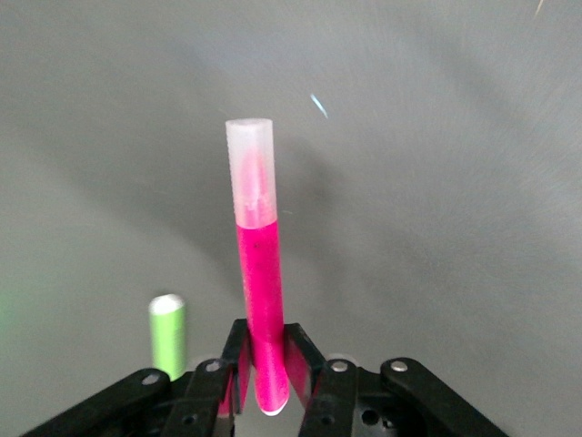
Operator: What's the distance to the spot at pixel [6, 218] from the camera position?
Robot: I'd estimate 9.7 inches.
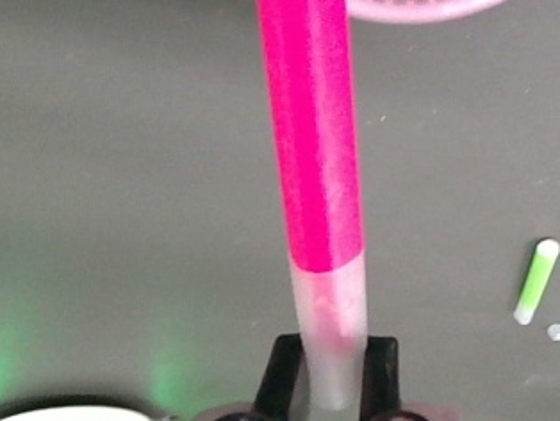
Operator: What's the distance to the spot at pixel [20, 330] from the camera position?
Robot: I'd estimate 20.8 inches.
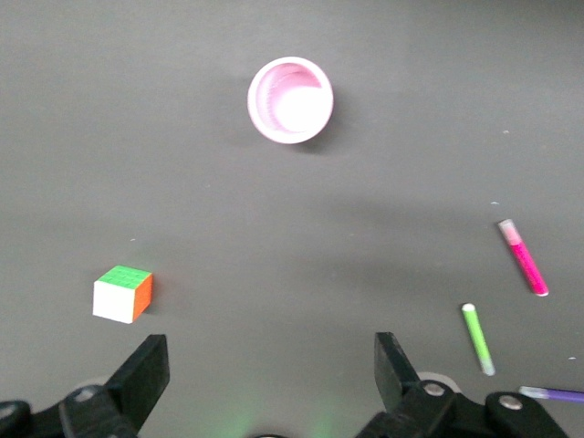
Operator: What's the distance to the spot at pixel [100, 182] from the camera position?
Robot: I'd estimate 21.1 inches.
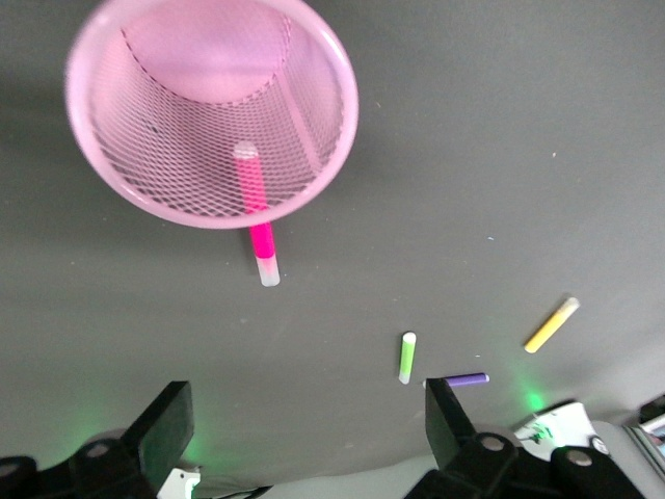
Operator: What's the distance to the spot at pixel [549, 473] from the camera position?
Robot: I'd estimate 3.9 inches.
